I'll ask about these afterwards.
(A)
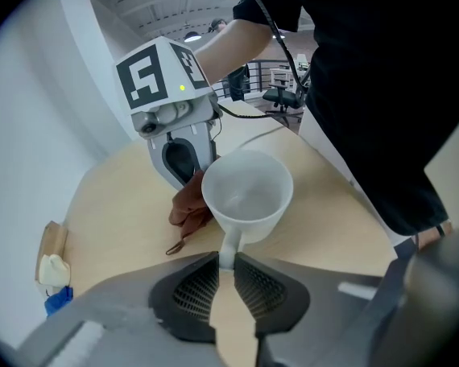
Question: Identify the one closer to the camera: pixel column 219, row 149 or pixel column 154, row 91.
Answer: pixel column 154, row 91

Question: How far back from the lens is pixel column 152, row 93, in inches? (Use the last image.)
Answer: 3.3 inches

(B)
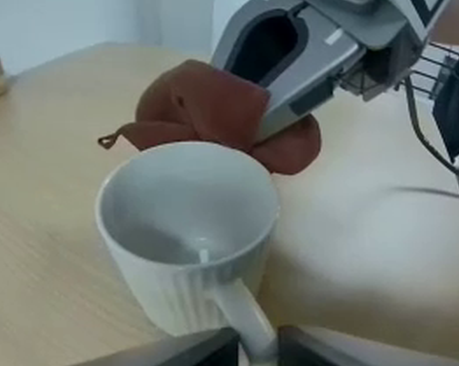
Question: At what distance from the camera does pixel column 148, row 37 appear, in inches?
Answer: 36.4 inches

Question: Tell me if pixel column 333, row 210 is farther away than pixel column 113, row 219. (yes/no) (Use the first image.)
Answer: no

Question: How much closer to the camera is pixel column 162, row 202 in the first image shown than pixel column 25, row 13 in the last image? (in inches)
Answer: 11.0 inches

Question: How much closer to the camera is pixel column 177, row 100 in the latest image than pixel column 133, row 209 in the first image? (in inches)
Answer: 3.6 inches

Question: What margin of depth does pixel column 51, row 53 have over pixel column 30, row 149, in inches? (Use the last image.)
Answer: 12.9 inches

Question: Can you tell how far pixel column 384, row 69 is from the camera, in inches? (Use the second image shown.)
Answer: 5.5 inches

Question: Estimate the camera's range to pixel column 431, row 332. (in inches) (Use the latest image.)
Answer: 6.4 inches

